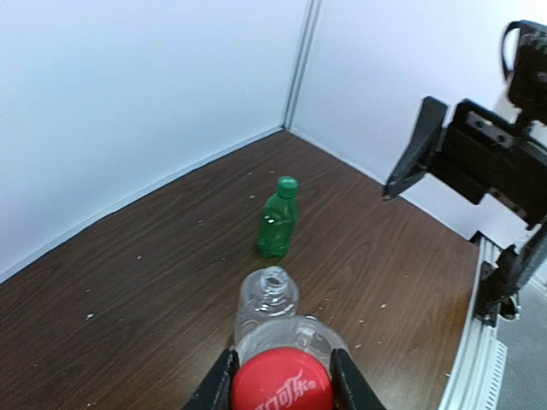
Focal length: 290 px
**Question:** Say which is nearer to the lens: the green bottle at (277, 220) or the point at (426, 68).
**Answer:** Looks like the green bottle at (277, 220).

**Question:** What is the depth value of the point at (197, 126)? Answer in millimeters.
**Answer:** The point at (197, 126) sits about 638 millimeters away.

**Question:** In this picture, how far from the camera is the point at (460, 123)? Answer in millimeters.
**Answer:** I'd estimate 177 millimeters.

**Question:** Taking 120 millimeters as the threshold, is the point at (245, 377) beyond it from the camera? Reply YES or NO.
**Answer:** NO.

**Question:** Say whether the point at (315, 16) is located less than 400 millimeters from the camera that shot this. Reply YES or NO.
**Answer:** NO.

